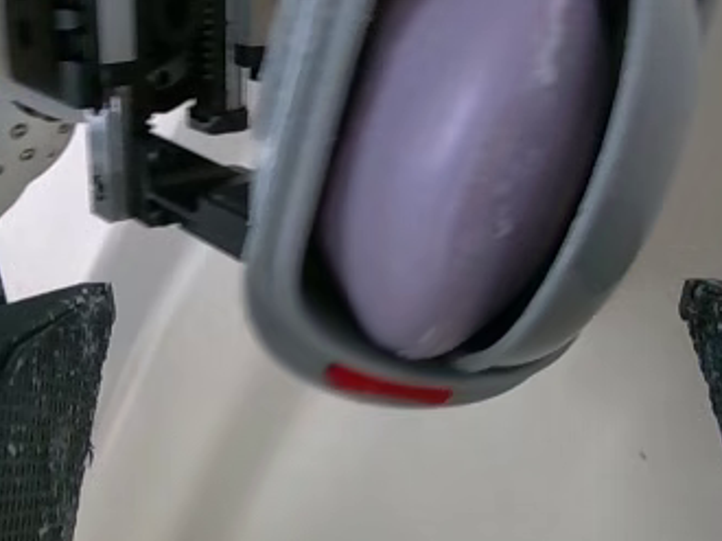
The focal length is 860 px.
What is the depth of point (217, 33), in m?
0.18
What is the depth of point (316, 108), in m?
0.08
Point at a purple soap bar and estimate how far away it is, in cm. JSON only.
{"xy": [484, 82], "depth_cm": 7.2}
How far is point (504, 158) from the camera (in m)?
0.07
